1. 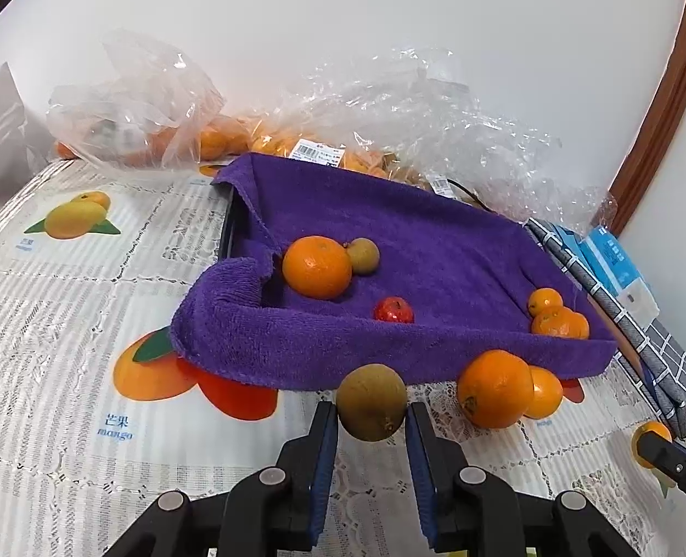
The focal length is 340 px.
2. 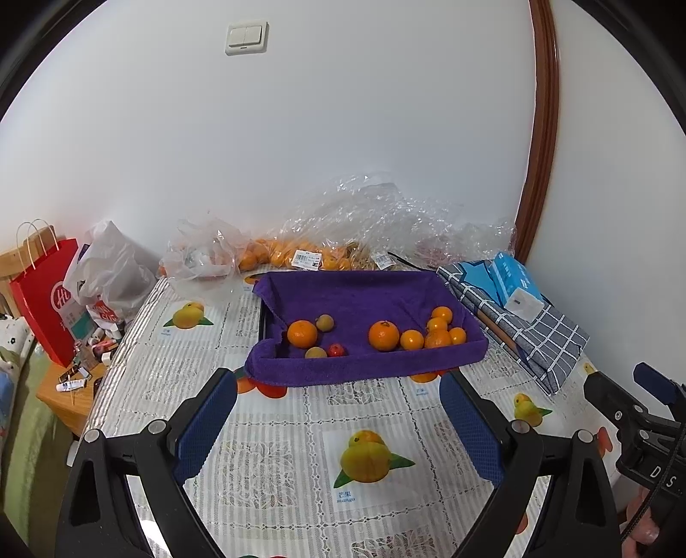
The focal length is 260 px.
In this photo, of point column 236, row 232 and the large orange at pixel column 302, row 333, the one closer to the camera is the large orange at pixel column 302, row 333.
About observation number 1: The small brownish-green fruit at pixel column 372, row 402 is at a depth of 10.7 cm.
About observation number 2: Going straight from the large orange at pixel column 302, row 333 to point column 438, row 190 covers 50.6 cm.
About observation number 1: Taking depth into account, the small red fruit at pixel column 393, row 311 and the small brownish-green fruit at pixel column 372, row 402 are 8.6 cm apart.
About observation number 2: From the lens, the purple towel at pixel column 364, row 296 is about 47.8 cm away.
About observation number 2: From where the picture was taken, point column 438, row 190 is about 60.0 cm away.
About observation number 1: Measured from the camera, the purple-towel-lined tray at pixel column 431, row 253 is 30.3 cm away.
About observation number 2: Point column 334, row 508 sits 19.1 cm from the camera.
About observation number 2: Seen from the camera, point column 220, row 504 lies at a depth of 17.5 cm.
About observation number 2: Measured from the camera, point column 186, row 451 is 6.1 cm away.
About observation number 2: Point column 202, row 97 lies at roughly 39.3 cm from the camera.
